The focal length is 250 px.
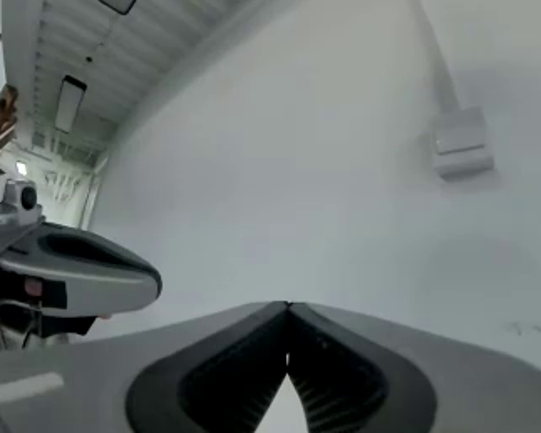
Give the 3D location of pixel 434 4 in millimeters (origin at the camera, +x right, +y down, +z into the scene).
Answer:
(344, -440, 352)

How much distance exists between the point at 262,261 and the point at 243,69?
0.70 metres

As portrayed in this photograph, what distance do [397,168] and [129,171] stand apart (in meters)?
1.73

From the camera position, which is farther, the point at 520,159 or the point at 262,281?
the point at 262,281

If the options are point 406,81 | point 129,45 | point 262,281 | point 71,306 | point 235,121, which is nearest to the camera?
point 71,306

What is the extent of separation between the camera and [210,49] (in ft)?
3.88

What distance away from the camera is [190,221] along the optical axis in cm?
82.3

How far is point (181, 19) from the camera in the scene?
4.233ft

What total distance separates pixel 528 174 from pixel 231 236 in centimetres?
61.1

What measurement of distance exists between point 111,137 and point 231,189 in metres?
3.06

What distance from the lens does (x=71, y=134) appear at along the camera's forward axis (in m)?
2.66

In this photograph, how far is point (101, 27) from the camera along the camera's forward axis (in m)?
1.33

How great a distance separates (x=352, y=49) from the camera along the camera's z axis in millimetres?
494

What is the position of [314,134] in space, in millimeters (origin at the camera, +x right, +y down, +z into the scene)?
(95, -179, 526)

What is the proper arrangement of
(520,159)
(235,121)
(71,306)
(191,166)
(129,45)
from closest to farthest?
1. (71,306)
2. (520,159)
3. (235,121)
4. (191,166)
5. (129,45)

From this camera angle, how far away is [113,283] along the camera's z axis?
14.3 cm

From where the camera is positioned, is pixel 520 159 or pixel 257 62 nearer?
pixel 520 159

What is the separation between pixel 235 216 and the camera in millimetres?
659

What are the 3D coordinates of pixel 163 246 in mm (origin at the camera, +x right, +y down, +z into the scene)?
(-403, 119, 933)

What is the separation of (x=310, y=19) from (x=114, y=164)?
220.1cm

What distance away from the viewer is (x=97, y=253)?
0.16 m

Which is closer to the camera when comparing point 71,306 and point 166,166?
point 71,306

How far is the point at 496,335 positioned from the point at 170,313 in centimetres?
83.9
